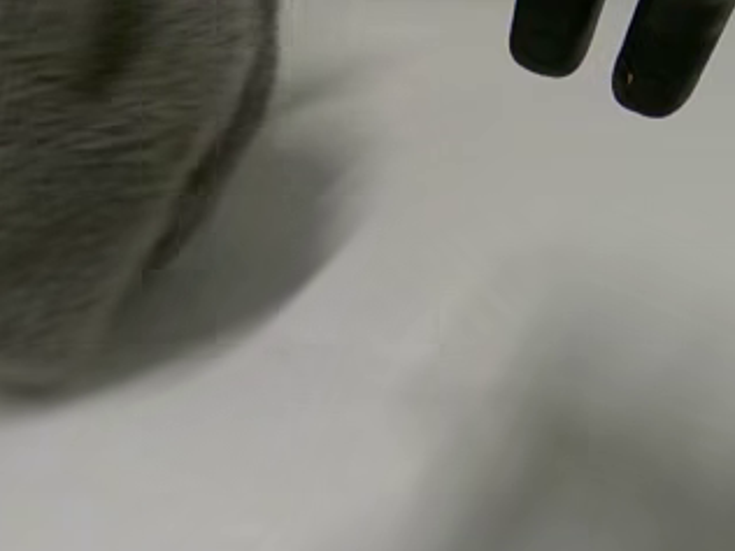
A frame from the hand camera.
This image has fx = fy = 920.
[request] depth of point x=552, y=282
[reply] 358 millimetres
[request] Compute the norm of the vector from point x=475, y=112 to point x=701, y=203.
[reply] 134 millimetres
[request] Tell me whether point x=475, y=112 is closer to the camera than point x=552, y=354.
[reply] Nope
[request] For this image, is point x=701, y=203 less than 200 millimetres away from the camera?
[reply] Nope
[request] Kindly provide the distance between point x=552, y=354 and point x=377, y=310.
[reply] 68 millimetres
